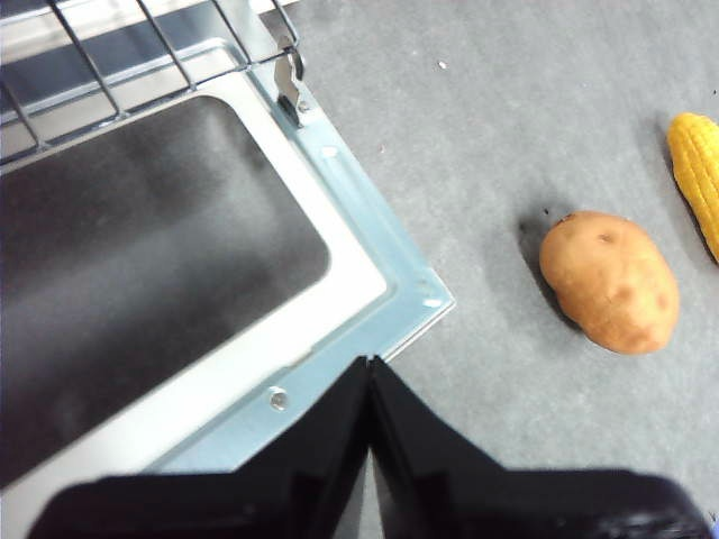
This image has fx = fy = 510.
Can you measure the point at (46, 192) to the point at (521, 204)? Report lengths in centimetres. 26.1
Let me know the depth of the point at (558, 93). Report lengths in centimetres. 36.2
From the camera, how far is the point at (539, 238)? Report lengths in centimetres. 33.3
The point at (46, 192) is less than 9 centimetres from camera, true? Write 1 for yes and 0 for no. 0
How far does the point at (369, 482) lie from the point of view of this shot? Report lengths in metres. 0.258
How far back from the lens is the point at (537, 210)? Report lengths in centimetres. 33.6
